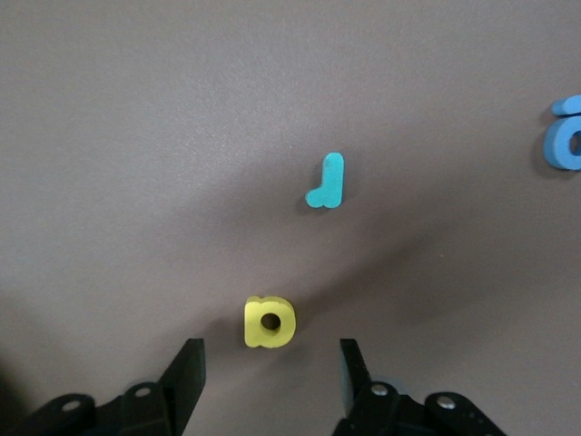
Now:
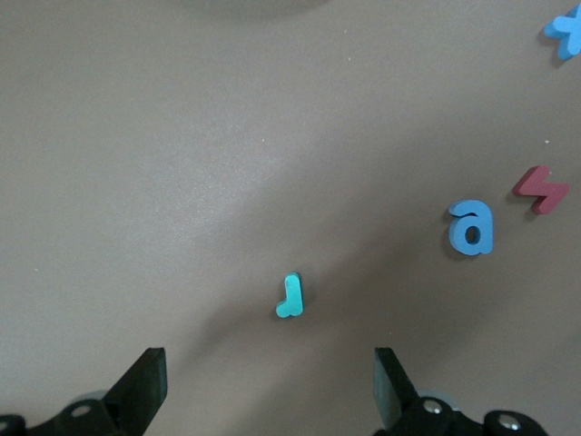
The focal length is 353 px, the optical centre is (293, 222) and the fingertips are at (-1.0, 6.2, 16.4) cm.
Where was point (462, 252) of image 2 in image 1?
[558, 166]
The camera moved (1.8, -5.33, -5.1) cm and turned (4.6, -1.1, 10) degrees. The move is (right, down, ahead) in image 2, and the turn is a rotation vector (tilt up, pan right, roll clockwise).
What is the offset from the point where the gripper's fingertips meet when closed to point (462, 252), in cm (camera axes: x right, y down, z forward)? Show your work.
In image 1: (558, 166)
Lens distortion: small
Without the rotation = (558, 166) rotated by (-4.6, 1.1, -10) degrees = (553, 148)
Shift in y = 148 - 252 = -104 px
Pixels from centre = 148 - 222 = -74 px
Depth = (focal length · move down - pixels from centre · move ahead) / shift = (353 · (-5.33) - (-74) · (-5.1)) / (-104) = (-1881.49 - 377.4) / (-104) = -2258.89 / (-104) = 21.7 cm
Right of the camera = (x - centre x) · depth / focal length = (462 - 293) · 21.7 / 353 = 10.4 cm
Down from the camera = (y - centre y) · depth / focal length = (252 - 222) · 21.7 / 353 = 1.8 cm
From the fingertips = (right, down, depth) - fingertips = (10.4, 1.8, 21.7) - (-1.0, 6.2, 16.4) = (11.4, -4.4, 5.3) cm
Is that point where the fingertips would close? no
